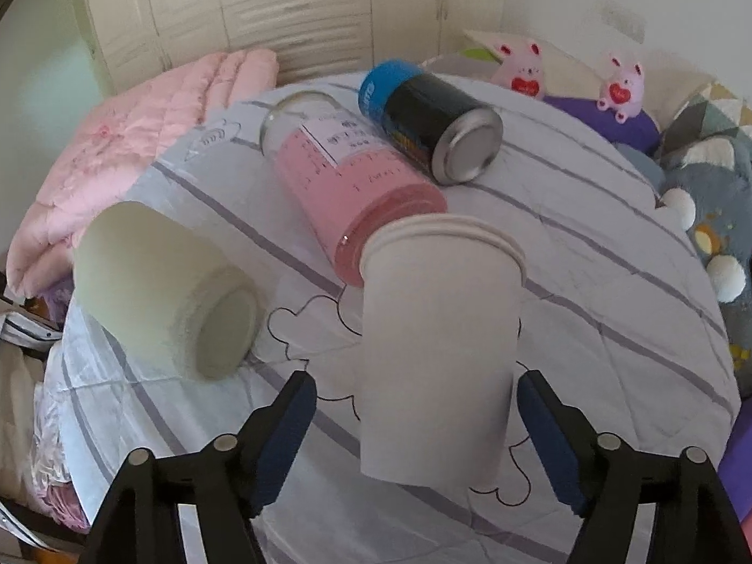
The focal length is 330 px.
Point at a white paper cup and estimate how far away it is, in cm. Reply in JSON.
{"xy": [443, 280], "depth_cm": 11.5}
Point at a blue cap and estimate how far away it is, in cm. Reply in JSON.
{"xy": [375, 91], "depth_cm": 22.9}
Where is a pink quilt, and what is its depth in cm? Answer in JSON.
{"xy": [214, 78], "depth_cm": 85.1}
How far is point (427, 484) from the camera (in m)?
0.100
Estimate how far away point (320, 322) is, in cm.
17.5
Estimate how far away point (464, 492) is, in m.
0.130
